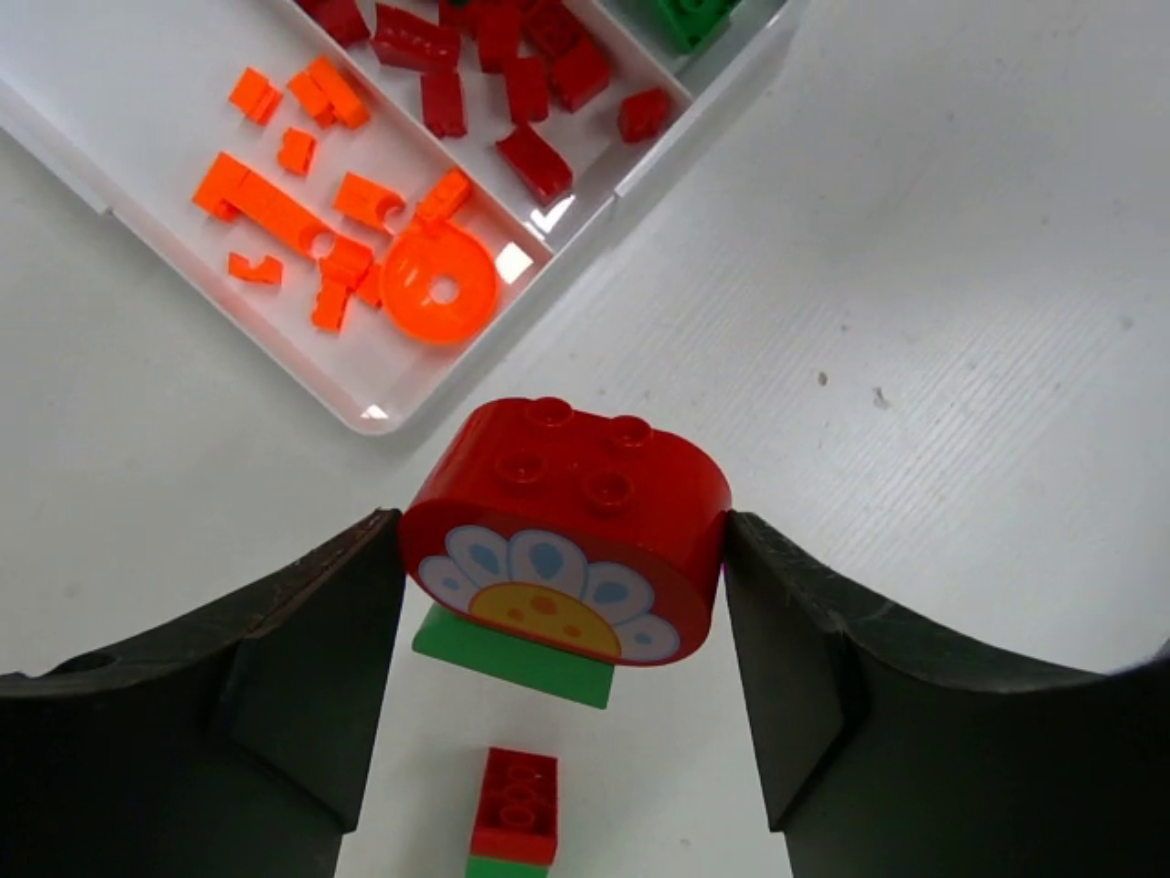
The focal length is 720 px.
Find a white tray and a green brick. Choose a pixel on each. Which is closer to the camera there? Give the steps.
White tray: pixel (116, 90), depth: about 29.0 cm
Green brick: pixel (448, 639), depth: about 15.6 cm
Compare the depths: 15.6 < 29.0
Answer: green brick
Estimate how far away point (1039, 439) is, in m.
0.325
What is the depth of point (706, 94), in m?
0.274
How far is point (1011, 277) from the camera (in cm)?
32.0
